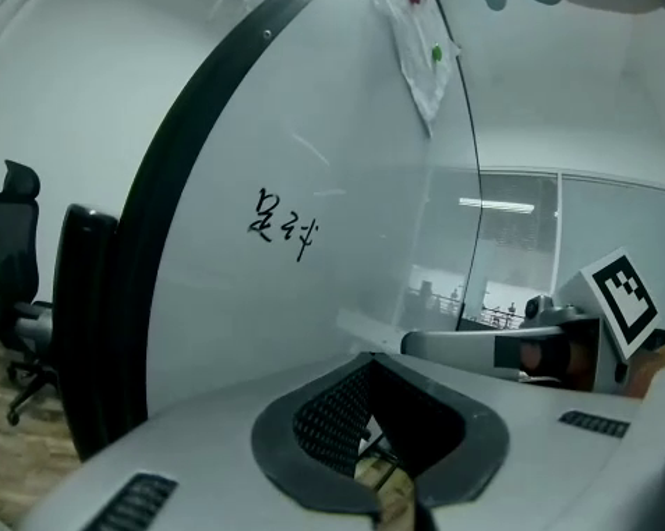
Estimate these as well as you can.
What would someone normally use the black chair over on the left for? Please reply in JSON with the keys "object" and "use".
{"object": "black chair", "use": "sitting on"}

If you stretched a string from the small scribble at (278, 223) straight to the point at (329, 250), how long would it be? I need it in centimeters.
5 centimetres

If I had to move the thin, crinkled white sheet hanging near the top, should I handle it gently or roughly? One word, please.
Gently

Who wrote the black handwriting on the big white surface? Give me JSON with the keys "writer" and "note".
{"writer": null, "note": "The photo can't show who wrote it."}

